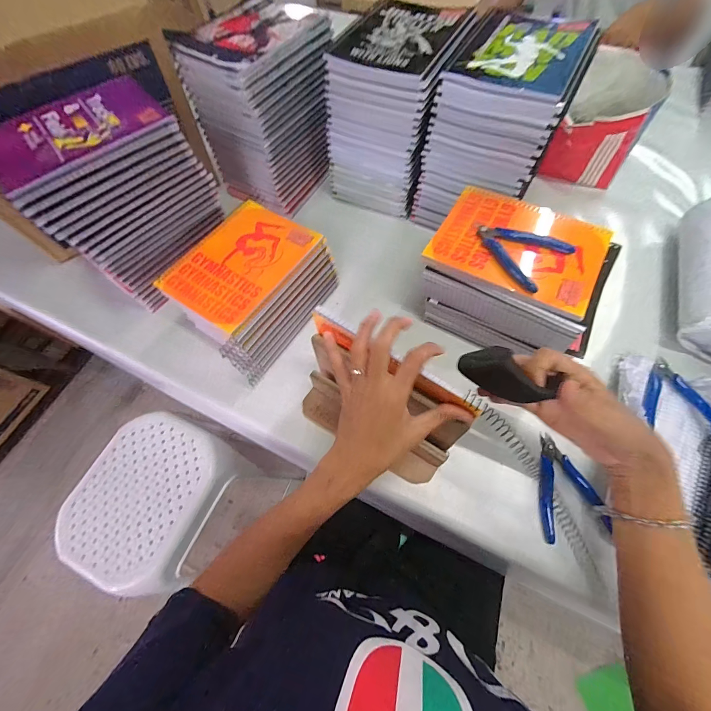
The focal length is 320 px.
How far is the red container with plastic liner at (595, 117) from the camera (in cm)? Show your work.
Edge pixels: (637, 52), (570, 183)
Real span ≈ 28.0 cm
Apparent span = √((637 − 570)² + (183 − 52)²) = 147 px
Depth = focal length × real span / apparent span = 320 × 28.0 / 147 = 61.0 cm
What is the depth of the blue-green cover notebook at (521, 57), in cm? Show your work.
Edge pixels: (465, 44), (590, 62)
Real span ≈ 16.9 cm
Apparent span = √((590 − 465)² + (62 − 44)²) = 126 px
Depth = focal length × real span / apparent span = 320 × 16.9 / 126 = 42.9 cm
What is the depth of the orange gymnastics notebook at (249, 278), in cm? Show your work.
Edge pixels: (191, 320), (291, 220)
Real span ≈ 20.5 cm
Apparent span = √((291 − 191)² + (320 − 220)²) = 141 px
Depth = focal length × real span / apparent span = 320 × 20.5 / 141 = 46.5 cm
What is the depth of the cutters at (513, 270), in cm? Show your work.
Edge pixels: (477, 230), (537, 289)
Real span ≈ 10.7 cm
Apparent span = √((537 − 477)² + (289 − 230)²) = 84 px
Depth = focal length × real span / apparent span = 320 × 10.7 / 84 = 40.8 cm
